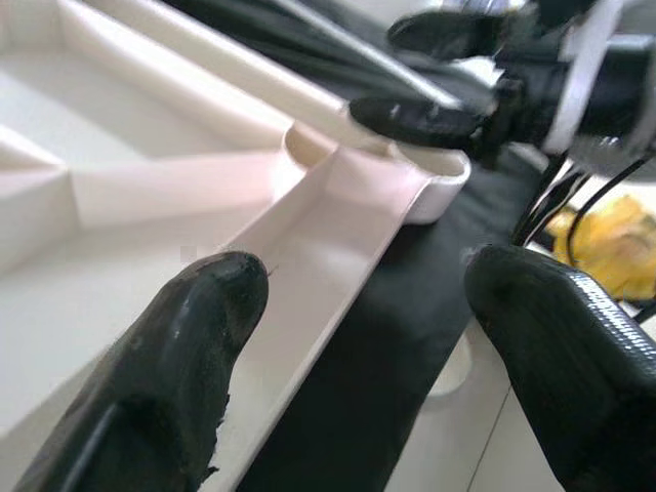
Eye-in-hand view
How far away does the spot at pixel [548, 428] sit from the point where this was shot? 7.1 cm
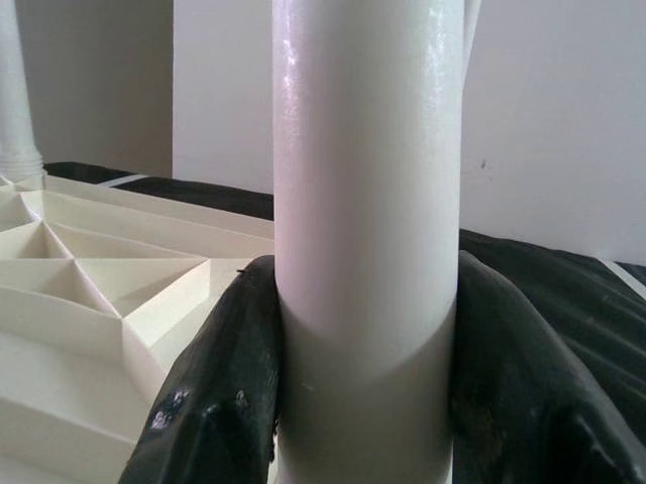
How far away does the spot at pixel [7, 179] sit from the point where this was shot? 40.9 cm
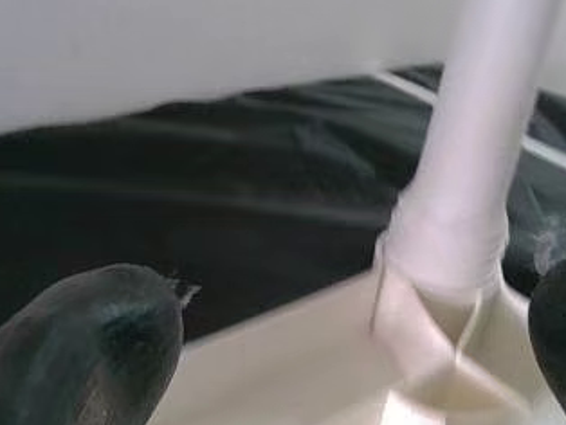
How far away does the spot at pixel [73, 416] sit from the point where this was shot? 6.6 cm
